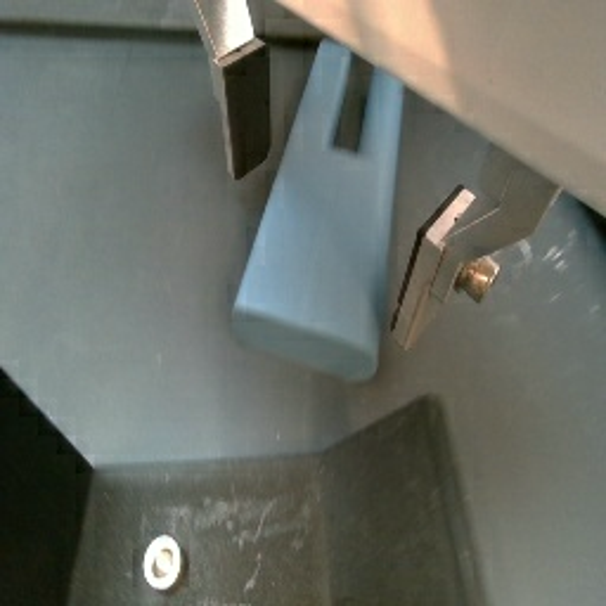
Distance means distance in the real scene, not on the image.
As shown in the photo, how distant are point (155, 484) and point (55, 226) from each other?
10.8 centimetres

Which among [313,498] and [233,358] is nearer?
[313,498]

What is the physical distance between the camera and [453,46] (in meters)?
0.062

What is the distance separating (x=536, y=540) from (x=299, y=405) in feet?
0.272

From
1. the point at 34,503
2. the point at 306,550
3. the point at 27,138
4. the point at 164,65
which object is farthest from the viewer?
the point at 164,65

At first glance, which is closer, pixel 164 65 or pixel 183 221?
pixel 183 221

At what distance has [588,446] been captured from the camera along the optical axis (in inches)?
5.26

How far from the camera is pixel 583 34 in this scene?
0.165ft

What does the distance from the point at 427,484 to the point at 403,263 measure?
0.304 feet

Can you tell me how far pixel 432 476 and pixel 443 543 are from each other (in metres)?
0.011

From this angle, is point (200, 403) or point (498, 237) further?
point (200, 403)

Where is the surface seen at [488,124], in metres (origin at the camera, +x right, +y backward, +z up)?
(0.033, -0.063, 0.023)

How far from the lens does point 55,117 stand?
200 millimetres

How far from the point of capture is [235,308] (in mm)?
129

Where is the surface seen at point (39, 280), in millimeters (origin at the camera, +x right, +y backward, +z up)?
(-106, -151, 8)

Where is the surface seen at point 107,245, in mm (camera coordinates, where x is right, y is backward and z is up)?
(-83, -162, 20)

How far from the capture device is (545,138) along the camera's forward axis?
2.27 inches

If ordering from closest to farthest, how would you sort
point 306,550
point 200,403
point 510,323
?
point 306,550
point 200,403
point 510,323

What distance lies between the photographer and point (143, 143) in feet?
0.639

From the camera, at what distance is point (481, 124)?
0.064m

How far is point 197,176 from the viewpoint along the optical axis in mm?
186

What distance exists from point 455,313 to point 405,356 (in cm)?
3.0

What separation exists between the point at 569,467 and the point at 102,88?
26.4 centimetres
